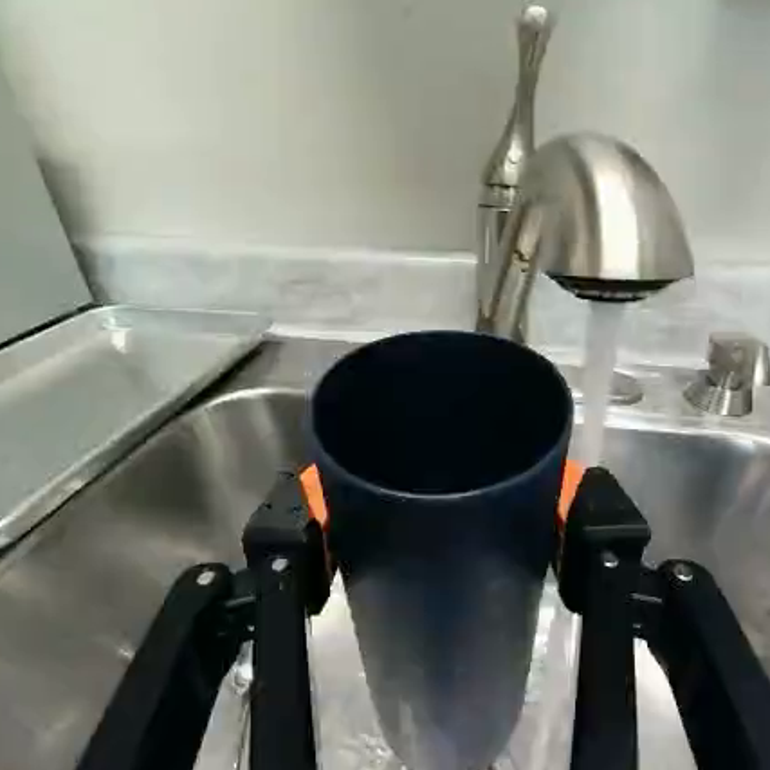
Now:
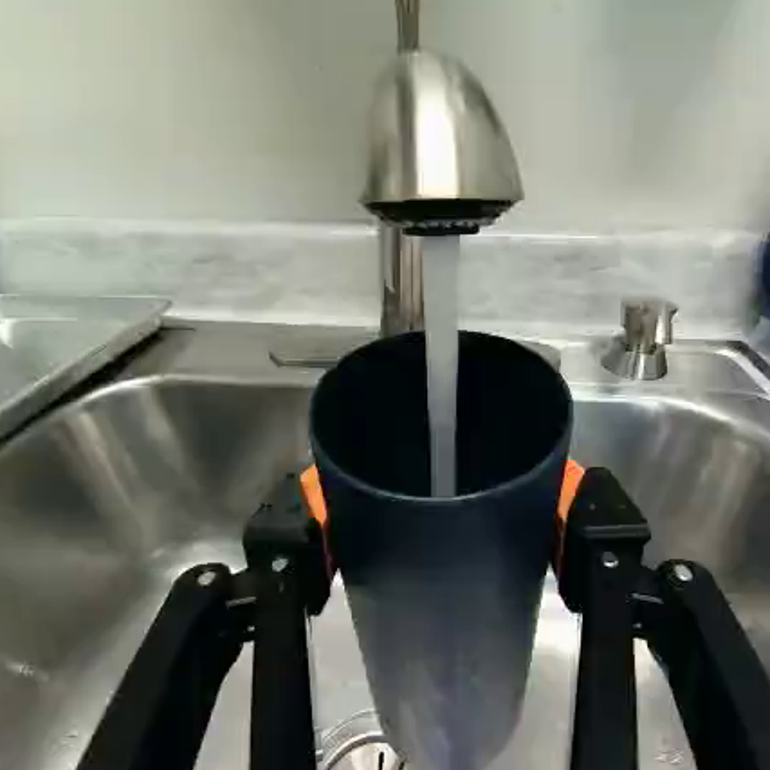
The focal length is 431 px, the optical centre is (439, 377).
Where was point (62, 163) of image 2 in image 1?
[180, 189]
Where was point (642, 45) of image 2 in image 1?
[739, 92]
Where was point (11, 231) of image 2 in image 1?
[130, 247]
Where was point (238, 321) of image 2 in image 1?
[329, 338]
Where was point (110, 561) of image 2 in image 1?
[213, 556]
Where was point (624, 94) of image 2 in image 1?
[718, 137]
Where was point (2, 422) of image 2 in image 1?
[144, 427]
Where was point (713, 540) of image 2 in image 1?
out of view
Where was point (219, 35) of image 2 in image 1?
[334, 79]
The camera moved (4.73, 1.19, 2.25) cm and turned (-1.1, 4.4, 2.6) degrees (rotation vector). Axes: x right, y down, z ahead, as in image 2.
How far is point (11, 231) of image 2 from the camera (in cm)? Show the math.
Same point in image 1: (130, 247)
Lens distortion: too large to triangulate
Estimated depth ≈ 45.5 cm
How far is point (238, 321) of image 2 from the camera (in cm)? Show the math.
Same point in image 1: (329, 338)
Lens distortion: small
With the camera's turn undone = (329, 338) rotated by (1.1, -4.4, -2.6) degrees = (291, 335)
Disparity in x = 291 - 238 = 53 px
Pixels from centre = 291 - 439 = -148 px
Depth = (focal length · move right - pixels from centre · move ahead) / disparity = (431 · 4.73 - (-148) · 2.25) / 53 = (2038.63 - (-333)) / 53 = 2371.63 / 53 = 44.7 cm
